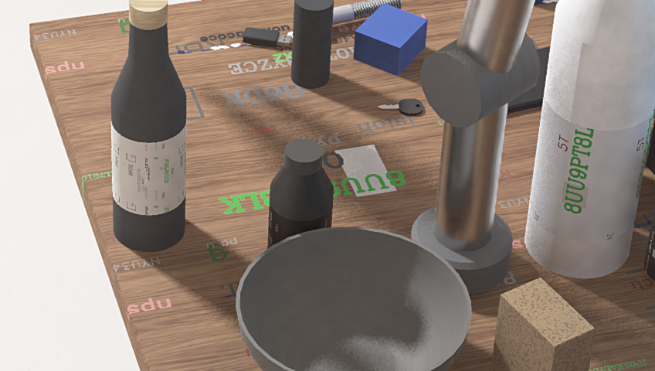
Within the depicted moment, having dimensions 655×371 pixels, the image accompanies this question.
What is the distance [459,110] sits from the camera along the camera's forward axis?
5.688ft

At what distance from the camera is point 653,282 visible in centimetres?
187.0

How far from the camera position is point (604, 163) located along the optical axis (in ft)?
5.88

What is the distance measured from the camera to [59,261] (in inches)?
120.56

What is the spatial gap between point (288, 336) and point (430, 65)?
0.24m

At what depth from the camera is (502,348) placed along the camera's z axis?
1.74 metres

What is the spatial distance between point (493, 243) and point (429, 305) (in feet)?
0.30

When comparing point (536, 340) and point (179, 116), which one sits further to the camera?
point (179, 116)

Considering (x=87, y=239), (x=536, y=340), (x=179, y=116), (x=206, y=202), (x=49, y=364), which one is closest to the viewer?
(x=536, y=340)

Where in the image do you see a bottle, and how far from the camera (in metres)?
(148, 137), 1.792 metres

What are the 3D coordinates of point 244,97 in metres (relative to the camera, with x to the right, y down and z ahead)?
(-0.074, -0.079, 2.037)

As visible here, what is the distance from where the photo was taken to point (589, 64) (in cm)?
173.5

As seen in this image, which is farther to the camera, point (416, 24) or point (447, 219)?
point (416, 24)

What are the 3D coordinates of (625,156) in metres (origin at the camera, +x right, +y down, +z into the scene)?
(0.235, -0.023, 1.794)

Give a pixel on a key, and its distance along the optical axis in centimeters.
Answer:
(405, 107), 203.1 centimeters

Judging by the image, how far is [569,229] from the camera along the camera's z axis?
183.9cm

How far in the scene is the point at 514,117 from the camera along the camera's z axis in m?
2.03

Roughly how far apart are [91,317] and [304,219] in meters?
1.23

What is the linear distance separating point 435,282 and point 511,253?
0.412ft
